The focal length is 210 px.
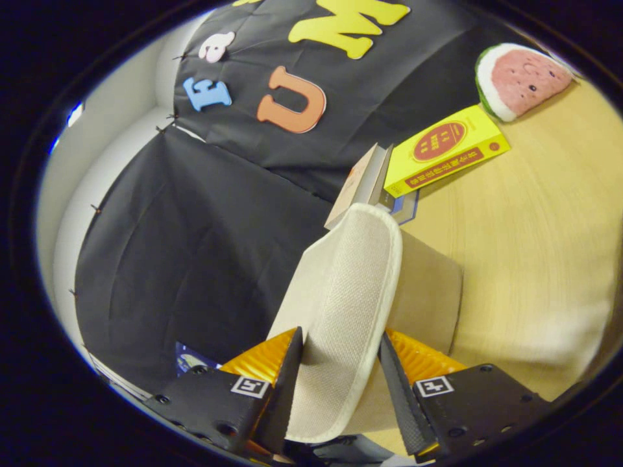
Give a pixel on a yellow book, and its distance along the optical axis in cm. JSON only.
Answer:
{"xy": [446, 150], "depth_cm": 28.9}

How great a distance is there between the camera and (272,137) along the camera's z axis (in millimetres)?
927

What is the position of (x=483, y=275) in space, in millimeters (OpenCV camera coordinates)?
(200, 59, 180)

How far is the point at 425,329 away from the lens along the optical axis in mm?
150

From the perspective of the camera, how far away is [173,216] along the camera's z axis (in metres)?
0.964

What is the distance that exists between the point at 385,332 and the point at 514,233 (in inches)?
8.23

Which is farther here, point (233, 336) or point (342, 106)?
point (233, 336)

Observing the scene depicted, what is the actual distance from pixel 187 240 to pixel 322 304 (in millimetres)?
1070

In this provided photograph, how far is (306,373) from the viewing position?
4.19 inches

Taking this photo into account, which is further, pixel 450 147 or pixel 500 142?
pixel 450 147

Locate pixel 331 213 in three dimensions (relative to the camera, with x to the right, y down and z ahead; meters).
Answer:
(0.056, -0.064, 0.582)

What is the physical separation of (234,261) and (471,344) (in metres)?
1.032

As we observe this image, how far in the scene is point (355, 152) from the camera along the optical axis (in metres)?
0.791

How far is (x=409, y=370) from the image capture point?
0.229 ft

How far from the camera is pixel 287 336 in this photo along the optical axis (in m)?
0.123

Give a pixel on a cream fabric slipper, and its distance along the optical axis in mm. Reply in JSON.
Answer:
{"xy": [342, 305], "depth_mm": 124}

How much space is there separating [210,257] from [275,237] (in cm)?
36.9

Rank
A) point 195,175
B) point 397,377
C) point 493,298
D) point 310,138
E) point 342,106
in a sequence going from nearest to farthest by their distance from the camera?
point 397,377, point 493,298, point 342,106, point 310,138, point 195,175

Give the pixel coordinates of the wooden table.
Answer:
(537,259)

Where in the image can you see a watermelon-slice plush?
(521,79)

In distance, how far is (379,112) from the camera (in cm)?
58.4
